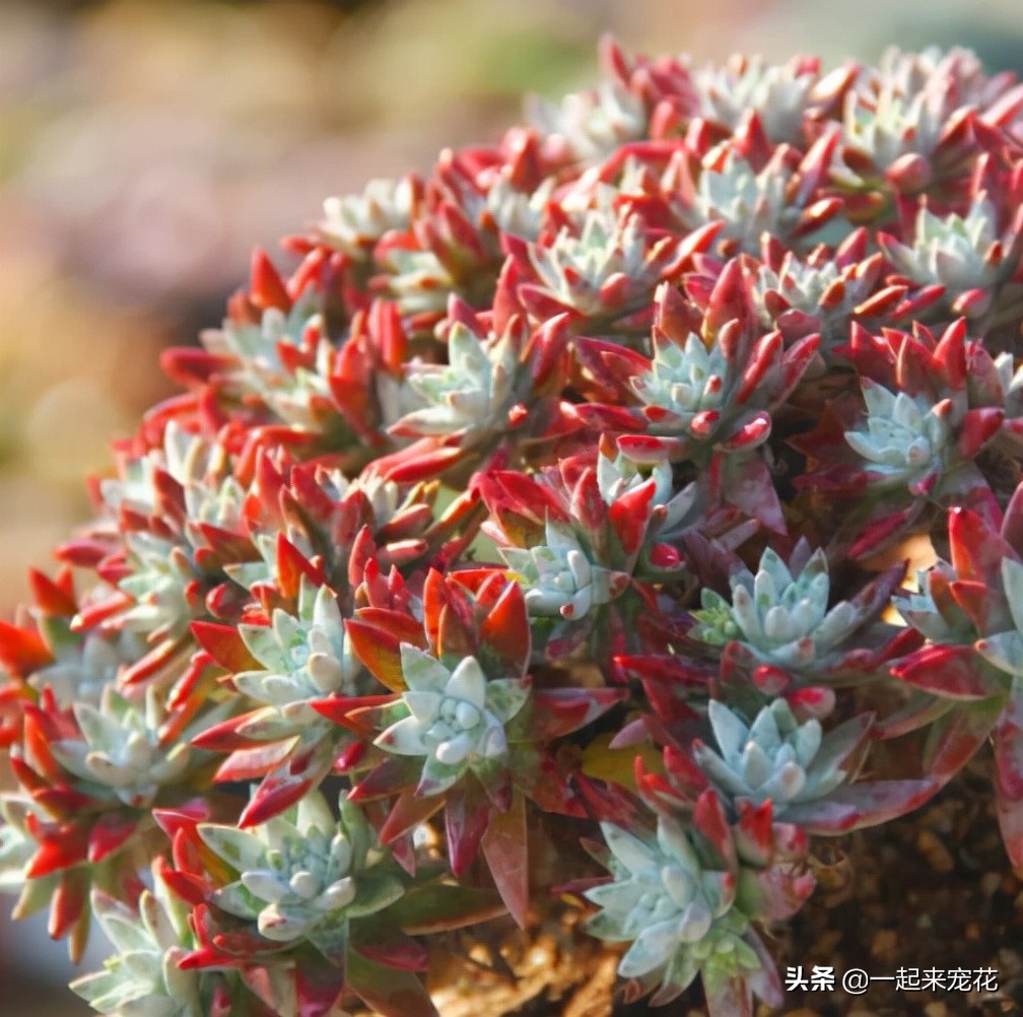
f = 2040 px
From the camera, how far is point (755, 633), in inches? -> approx. 13.4 inches
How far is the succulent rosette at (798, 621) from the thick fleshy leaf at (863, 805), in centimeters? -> approx. 3.2 centimeters
